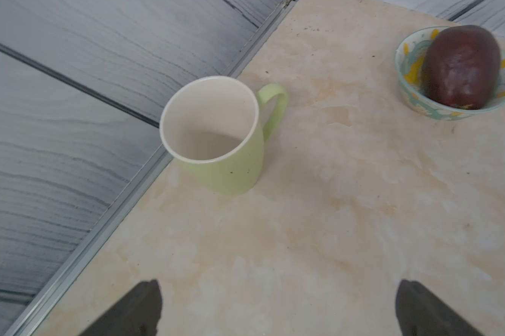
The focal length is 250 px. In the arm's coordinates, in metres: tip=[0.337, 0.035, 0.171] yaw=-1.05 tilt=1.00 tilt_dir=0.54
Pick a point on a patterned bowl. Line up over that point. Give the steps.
Patterned bowl: at (411, 51)
Spot straight below the gripper: (275, 291)
Error right in the picture ≈ 0.166 m
Error up in the picture ≈ 0.230 m
Picture right, in the arm's axes = (cos(yaw), sin(yaw)) = (cos(-1.05), sin(-1.05)) = (0.498, -0.867)
Picture up, in the arm's axes = (-sin(yaw), cos(yaw)) = (0.867, 0.498)
Move = error right * picture right + error up * picture up = 0.166 * (0.498, -0.867) + 0.230 * (0.867, 0.498) = (0.282, -0.029) m
New position = tip + move = (0.337, 0.035) + (0.282, -0.029) = (0.619, 0.006) m
Distance to move = sqrt(0.282^2 + (-0.029)^2) = 0.283 m
Lined up before the move (within 0.02 m)? 0.283 >= 0.02, so no
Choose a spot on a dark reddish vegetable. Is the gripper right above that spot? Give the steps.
Dark reddish vegetable: at (462, 64)
Spot straight below the gripper: (275, 291)
Error right in the picture ≈ 0.189 m
Error up in the picture ≈ 0.180 m
Picture right, in the arm's axes = (cos(yaw), sin(yaw)) = (cos(-1.05), sin(-1.05)) = (0.498, -0.867)
Picture up, in the arm's axes = (-sin(yaw), cos(yaw)) = (0.867, 0.498)
Move = error right * picture right + error up * picture up = 0.189 * (0.498, -0.867) + 0.180 * (0.867, 0.498) = (0.250, -0.074) m
New position = tip + move = (0.337, 0.035) + (0.250, -0.074) = (0.587, -0.039) m
Distance to move = sqrt(0.250^2 + (-0.074)^2) = 0.261 m
Lined up (within 0.02 m)? 0.261 >= 0.02, so no
